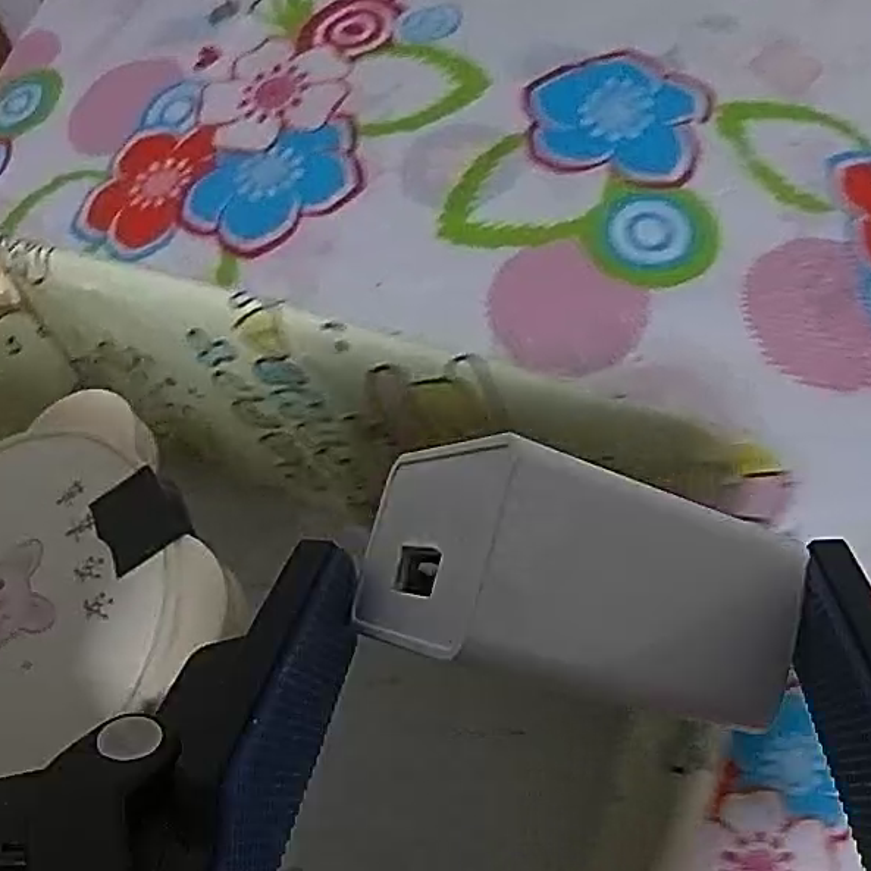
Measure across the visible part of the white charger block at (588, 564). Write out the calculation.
Actual size ≈ 2.5 cm
Opposite edges: (559, 685), (611, 472)
Apparent size = √((611 − 559)² + (685 − 472)²) = 219 px
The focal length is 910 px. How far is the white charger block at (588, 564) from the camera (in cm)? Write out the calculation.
Depth = focal length × actual size / apparent size = 910 × 2.5 / 219 = 10.4 cm
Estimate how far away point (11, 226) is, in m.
0.334
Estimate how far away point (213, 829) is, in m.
0.068
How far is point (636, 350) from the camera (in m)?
0.293
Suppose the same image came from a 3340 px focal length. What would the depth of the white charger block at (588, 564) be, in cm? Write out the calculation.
Depth = focal length × actual size / apparent size = 3340 × 2.5 / 219 = 38.1 cm
